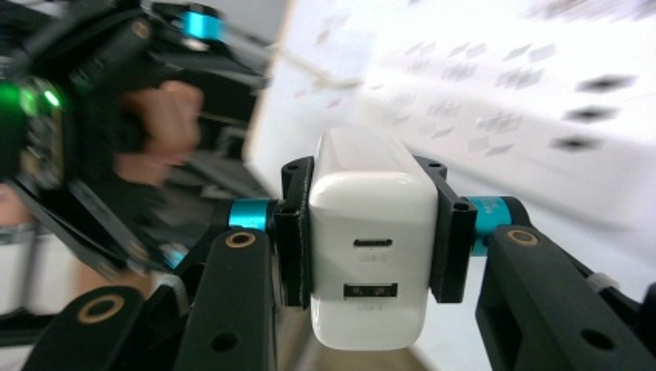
Operator: Point (616, 150) to point (290, 252), how far, in m? Round it. Answer in JSON.
Robot: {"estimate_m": 0.17}
Operator: Please compute the straight-line distance between point (584, 218) and point (150, 228). Give it in m. Round it. Answer in JSON.
Robot: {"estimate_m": 0.21}
Operator: Give me the range from the camera to point (98, 34). Give it in m. Round it. Answer in JSON.
Robot: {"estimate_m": 0.16}
Operator: Based on this photo, what's the distance between point (277, 119) and point (98, 34), in m? Round it. Answer in JSON.
Robot: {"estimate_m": 0.33}
Operator: What's the distance to point (579, 158) from the camera position, in m? Round it. Answer in JSON.
Robot: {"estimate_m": 0.17}
Operator: Could you estimate how far point (616, 150) is from the camera, in m? Round it. Answer in JSON.
Robot: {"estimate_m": 0.16}
